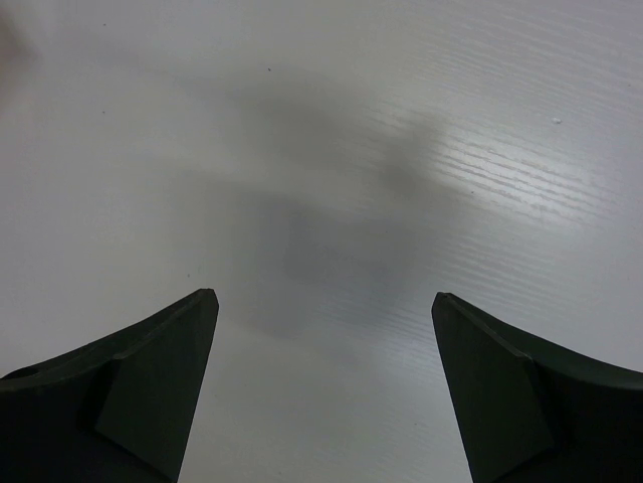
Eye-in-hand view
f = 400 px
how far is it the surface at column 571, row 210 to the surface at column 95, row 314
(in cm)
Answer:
30.6
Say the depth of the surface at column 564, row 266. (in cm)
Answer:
20.9
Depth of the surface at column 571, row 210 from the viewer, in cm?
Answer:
20.3
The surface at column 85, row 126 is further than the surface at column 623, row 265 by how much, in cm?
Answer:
4.3
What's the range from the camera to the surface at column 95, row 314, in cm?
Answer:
27.7
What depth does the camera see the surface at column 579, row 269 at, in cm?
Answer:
20.8
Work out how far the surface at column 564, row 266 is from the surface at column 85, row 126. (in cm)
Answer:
29.4
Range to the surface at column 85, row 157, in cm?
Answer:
25.1
